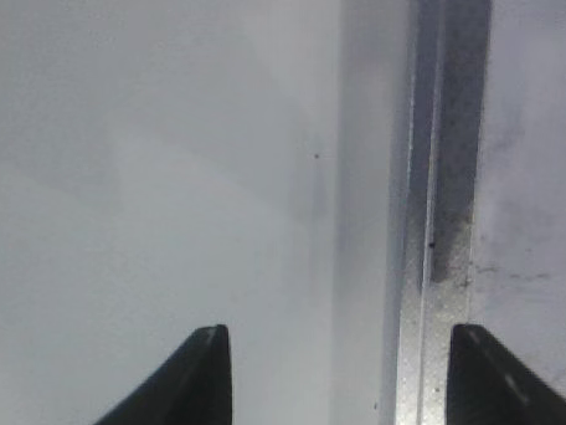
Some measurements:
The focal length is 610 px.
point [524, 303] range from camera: 6.0 inches
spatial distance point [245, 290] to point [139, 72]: 2.4 inches
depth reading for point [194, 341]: 4.4 inches
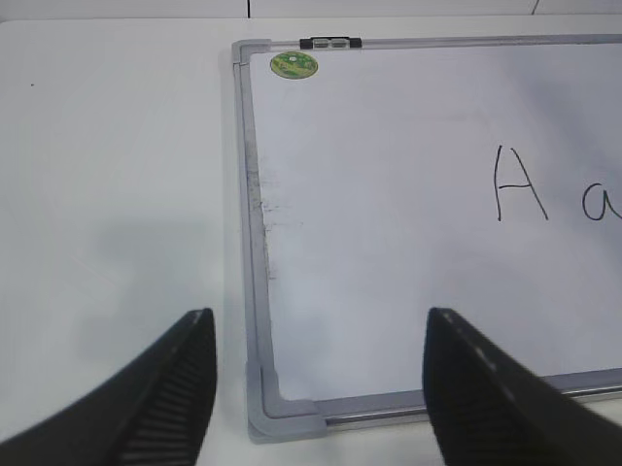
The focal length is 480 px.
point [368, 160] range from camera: 17.4 inches
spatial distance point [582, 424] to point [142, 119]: 18.3 inches
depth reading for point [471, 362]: 3.5 inches
